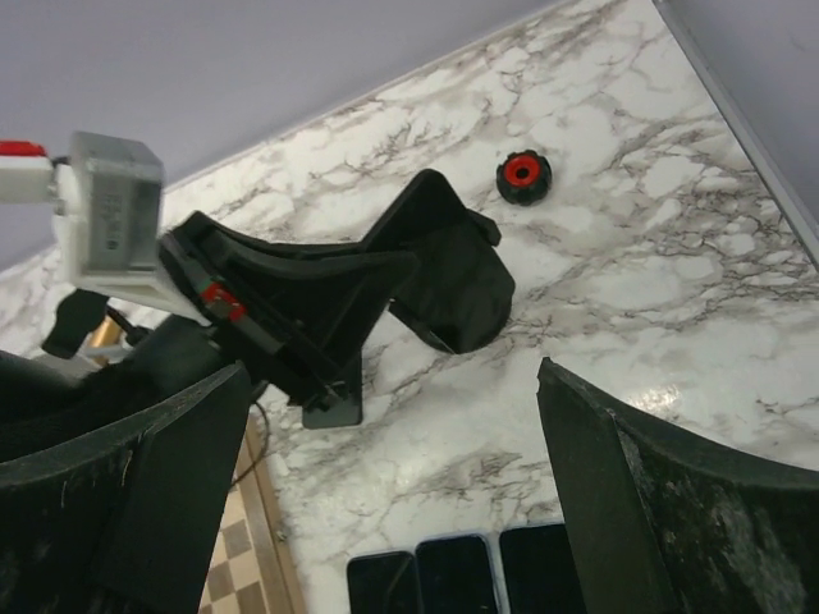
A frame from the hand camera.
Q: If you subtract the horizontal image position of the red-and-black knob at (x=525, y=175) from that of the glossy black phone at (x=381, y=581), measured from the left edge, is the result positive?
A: No.
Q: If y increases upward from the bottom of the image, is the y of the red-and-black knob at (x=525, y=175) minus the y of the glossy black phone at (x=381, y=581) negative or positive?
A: Positive.
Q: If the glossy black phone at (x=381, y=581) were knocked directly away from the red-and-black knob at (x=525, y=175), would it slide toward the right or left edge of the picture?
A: Left.
